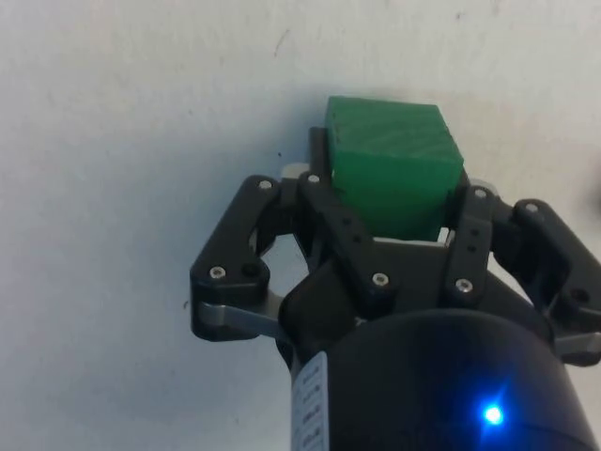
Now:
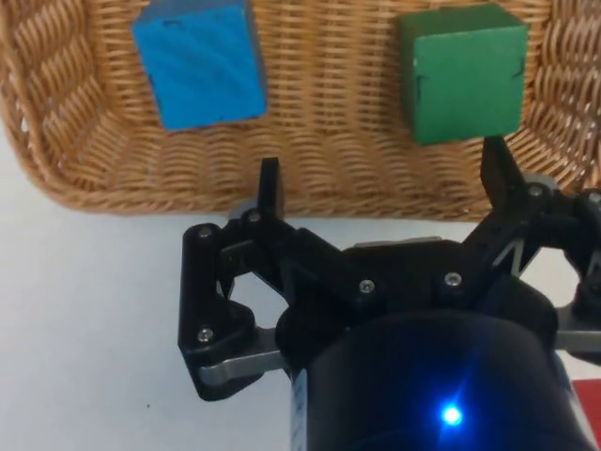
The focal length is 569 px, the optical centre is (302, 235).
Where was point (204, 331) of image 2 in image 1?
moved
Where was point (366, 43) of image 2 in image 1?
out of view
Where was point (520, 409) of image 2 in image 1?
on the gripper
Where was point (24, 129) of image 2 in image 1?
out of view
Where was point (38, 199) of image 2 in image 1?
out of view
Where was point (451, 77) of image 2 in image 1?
out of view
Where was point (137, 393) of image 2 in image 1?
out of view
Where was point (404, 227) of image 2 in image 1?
out of view
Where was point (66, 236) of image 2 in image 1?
out of view
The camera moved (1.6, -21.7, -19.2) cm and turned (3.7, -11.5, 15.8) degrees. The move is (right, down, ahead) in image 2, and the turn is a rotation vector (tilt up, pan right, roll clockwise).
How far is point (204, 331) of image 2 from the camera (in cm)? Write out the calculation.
Same point in image 1: it moved, so can't triangulate
Depth ≈ 14.5 cm
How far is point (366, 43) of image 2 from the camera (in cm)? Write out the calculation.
Same point in image 1: out of view, so can't triangulate
Depth ≈ 30.4 cm
